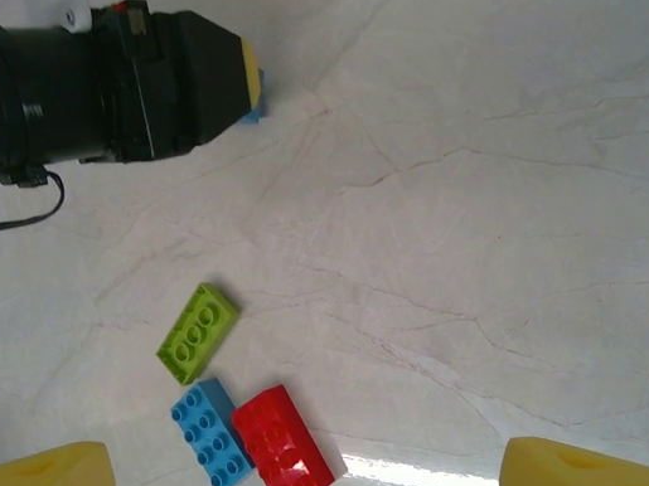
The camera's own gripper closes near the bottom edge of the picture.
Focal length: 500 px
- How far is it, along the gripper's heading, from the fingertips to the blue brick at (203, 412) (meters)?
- Around 0.172 meters forward.
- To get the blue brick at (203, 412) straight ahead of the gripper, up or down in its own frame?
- Move down.
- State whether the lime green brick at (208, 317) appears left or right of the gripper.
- Going by the photo, left.
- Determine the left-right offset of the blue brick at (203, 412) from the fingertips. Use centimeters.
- Should be 6.0 centimeters to the left.
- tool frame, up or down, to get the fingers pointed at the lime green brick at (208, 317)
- Shift down.
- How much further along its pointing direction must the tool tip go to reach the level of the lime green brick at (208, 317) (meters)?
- Looks like 0.209 meters.
